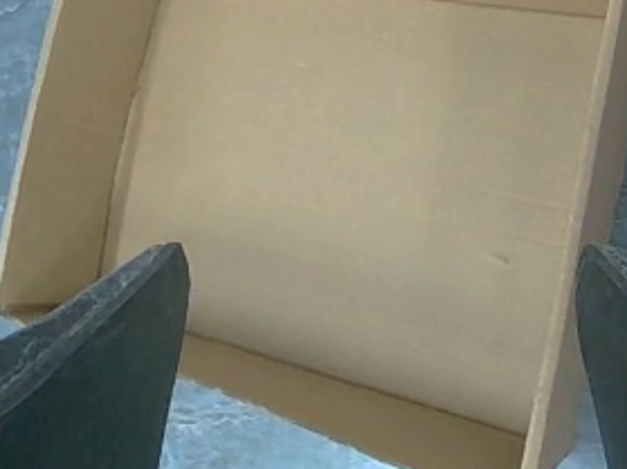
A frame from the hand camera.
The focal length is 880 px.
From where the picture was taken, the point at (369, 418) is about 368 millimetres away.
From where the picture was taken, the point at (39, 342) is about 106 millimetres away.
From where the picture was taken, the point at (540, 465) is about 307 millimetres away.
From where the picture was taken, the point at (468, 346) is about 379 millimetres away.
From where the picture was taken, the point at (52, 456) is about 96 millimetres away.
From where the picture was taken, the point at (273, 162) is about 427 millimetres away.
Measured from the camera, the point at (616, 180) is 342 millimetres away.
